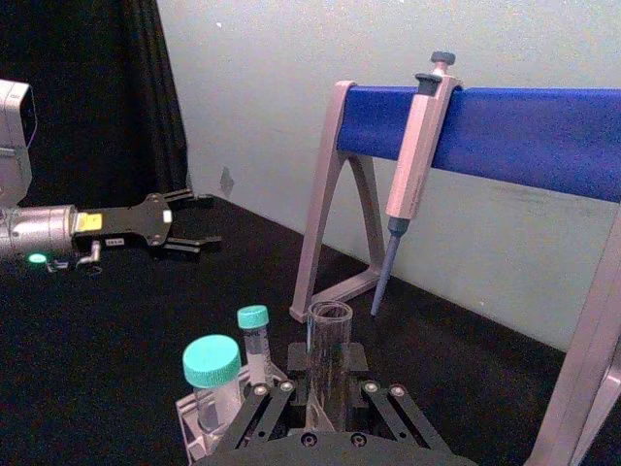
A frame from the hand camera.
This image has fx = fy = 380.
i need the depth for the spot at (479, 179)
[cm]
The depth of the spot at (479, 179) is 43.1cm.
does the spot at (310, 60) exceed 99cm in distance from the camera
no
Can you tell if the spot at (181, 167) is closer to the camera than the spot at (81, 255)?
no
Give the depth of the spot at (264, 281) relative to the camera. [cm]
From the viewpoint of this photo, the spot at (264, 281) is 56.6cm away.
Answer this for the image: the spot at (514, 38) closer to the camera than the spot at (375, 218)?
yes
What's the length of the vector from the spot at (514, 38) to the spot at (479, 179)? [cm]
Taking depth into account, the spot at (514, 38) and the spot at (479, 179) are 14.3cm apart.
